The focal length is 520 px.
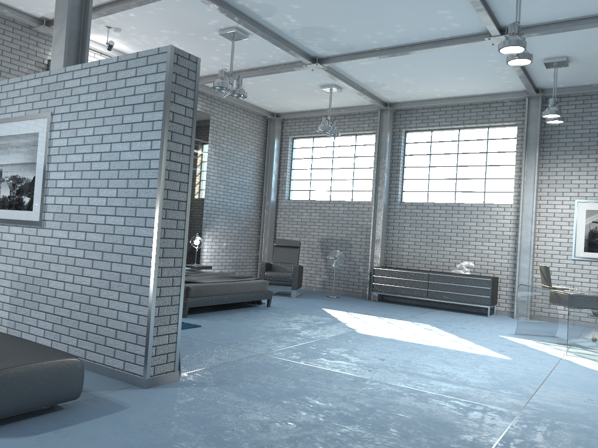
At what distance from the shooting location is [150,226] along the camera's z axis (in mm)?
3789

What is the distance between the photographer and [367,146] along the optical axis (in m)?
11.2

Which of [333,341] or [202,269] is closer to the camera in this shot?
[333,341]

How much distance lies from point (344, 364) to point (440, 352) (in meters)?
1.44

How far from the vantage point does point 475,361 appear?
535 centimetres

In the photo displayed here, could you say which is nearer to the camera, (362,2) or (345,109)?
(362,2)

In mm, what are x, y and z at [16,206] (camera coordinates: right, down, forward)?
(-2611, -159, 4780)

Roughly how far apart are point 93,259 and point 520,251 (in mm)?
7304

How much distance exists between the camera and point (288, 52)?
7.65 metres

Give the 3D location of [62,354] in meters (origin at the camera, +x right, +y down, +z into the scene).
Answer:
(-1.46, 0.81, 3.20)

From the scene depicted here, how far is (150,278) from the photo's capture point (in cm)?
375

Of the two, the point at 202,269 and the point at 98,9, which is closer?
the point at 98,9

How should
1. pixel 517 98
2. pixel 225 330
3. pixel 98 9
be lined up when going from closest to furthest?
pixel 225 330
pixel 98 9
pixel 517 98

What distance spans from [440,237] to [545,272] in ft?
10.9

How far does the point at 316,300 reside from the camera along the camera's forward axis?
9.76 meters

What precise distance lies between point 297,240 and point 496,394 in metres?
7.88

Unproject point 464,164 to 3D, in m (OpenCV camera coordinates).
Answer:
(3.21, -1.16, 10.04)

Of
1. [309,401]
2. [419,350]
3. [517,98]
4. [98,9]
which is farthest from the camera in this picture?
[517,98]

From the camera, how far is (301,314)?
25.5 feet

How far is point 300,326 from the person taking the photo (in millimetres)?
6756

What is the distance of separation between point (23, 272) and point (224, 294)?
3.18m

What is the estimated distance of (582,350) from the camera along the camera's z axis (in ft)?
19.6

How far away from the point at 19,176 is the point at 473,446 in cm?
437
